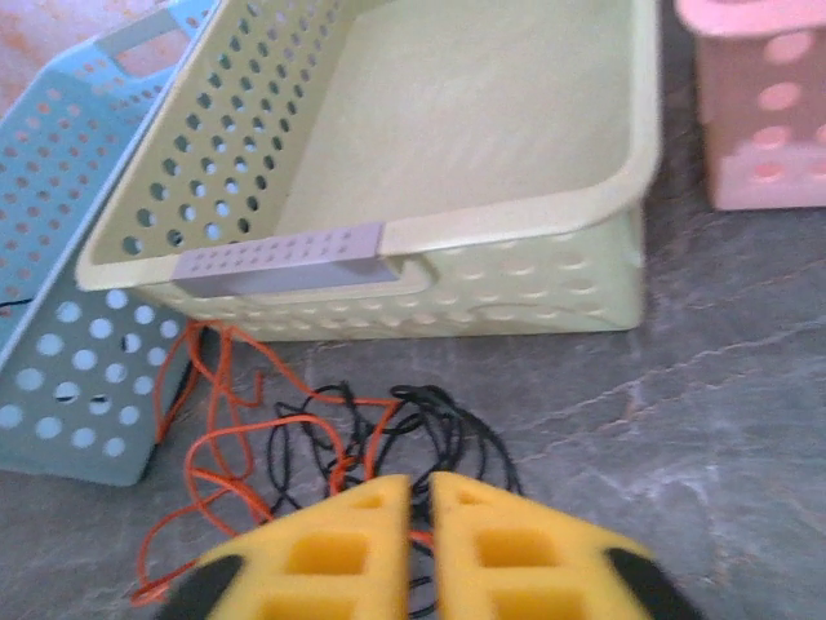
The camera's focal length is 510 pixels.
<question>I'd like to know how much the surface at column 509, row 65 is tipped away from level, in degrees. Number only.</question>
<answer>0</answer>
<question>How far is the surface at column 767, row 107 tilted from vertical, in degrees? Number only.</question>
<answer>6</answer>
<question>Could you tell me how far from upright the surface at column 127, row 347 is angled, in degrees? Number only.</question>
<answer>3</answer>
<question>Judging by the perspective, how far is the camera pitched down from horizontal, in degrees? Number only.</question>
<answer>50</answer>
